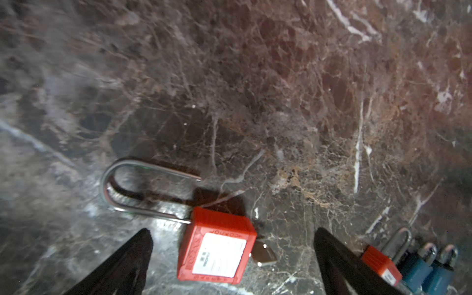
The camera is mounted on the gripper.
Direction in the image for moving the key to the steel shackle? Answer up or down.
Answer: Up
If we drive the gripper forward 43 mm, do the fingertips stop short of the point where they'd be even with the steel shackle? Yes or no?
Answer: No
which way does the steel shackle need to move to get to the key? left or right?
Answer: Right
